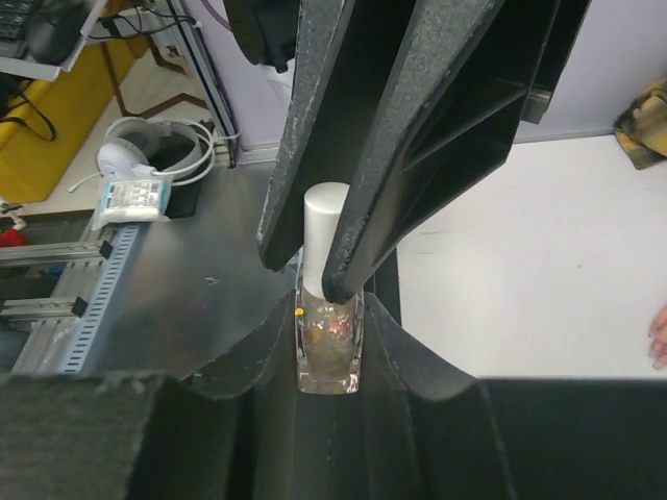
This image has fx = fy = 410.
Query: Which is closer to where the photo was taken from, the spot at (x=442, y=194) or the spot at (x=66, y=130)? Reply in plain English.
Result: The spot at (x=442, y=194) is closer.
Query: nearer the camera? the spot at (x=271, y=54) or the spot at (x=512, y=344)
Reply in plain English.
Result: Closer: the spot at (x=271, y=54)
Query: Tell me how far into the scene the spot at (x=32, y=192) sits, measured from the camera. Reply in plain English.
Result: The depth is 209.6 centimetres.
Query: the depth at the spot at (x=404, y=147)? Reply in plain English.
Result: 8.9 centimetres from the camera.
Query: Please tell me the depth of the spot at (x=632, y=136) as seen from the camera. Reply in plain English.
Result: Its depth is about 72.7 centimetres.
